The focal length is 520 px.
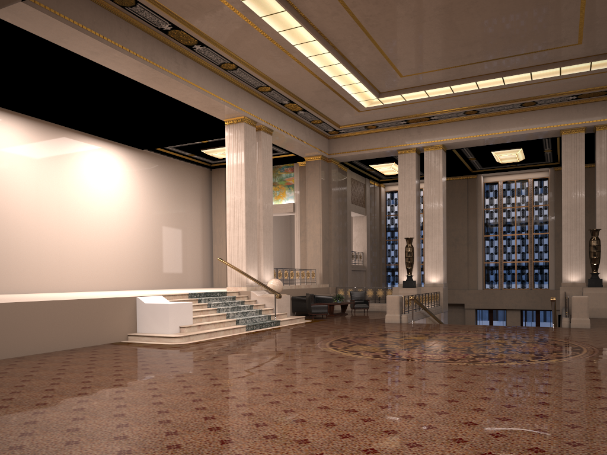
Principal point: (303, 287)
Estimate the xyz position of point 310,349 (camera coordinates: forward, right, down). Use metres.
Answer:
(9.70, 0.13, 1.16)

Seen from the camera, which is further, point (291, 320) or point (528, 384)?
point (291, 320)

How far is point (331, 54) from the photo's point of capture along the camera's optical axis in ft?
45.7

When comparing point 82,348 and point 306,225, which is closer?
point 82,348

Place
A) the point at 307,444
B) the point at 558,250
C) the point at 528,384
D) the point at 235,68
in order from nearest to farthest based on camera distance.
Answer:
1. the point at 307,444
2. the point at 528,384
3. the point at 235,68
4. the point at 558,250

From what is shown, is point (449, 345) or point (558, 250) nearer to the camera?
point (449, 345)

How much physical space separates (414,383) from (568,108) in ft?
50.4

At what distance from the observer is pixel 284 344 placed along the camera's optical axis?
10547 mm

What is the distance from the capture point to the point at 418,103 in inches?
709

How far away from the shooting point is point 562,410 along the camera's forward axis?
5.12 m

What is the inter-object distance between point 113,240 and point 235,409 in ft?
49.5

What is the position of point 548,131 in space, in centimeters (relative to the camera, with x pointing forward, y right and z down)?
(1810, 847, -542)

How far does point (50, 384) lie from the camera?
6.72 meters

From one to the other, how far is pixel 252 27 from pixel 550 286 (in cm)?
1852

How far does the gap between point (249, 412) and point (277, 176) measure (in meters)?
18.9

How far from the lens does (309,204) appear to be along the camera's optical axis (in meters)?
21.5

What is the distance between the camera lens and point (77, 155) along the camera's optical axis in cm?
1740

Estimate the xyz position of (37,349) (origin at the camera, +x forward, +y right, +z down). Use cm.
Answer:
(955, -486, 113)

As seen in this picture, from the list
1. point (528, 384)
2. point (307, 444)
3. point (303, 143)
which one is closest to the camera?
point (307, 444)

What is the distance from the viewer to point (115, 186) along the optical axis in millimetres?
18843

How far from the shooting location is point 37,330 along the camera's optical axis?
31.3 ft

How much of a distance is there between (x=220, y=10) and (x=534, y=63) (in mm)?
9169

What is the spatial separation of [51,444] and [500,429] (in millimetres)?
3746
